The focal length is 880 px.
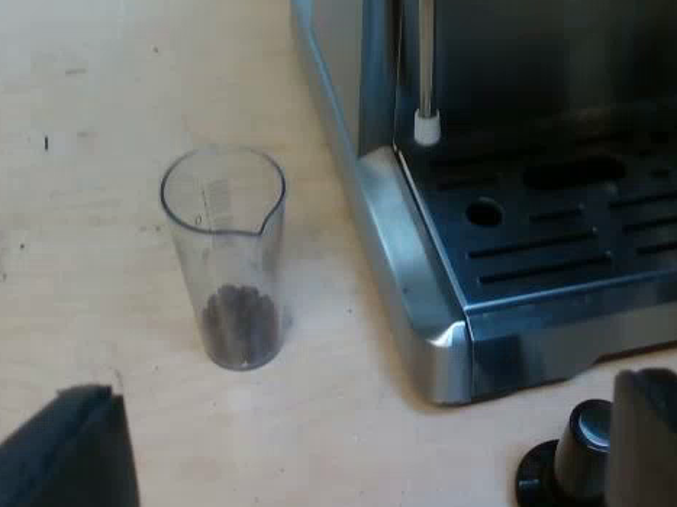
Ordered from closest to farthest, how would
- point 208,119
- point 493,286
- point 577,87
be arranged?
1. point 493,286
2. point 577,87
3. point 208,119

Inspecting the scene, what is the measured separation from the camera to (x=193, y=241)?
354mm

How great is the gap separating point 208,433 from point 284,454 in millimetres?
38

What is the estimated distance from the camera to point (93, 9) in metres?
0.63

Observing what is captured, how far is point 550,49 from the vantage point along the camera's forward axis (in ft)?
1.45

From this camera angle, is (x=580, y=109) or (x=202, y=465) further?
(x=580, y=109)

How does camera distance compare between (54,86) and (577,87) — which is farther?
(54,86)

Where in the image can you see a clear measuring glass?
(223, 257)

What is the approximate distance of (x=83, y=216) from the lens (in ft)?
1.65

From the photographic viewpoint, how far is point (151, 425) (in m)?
0.42

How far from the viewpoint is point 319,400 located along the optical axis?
429 millimetres

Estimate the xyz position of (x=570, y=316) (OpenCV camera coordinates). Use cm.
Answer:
(10.5, 2.9, 39.8)

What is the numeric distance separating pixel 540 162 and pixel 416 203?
7.1cm

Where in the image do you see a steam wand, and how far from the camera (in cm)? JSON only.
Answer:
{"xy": [425, 51], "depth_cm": 39.4}

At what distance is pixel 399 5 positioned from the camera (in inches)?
15.71

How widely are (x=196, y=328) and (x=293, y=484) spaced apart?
0.329 feet

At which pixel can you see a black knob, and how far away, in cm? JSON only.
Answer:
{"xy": [571, 478], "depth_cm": 35.8}

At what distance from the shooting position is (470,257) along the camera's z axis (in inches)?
16.45

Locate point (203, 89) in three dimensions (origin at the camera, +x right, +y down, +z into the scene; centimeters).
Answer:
(-8.8, -10.8, 57.4)

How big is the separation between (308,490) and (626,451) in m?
0.30
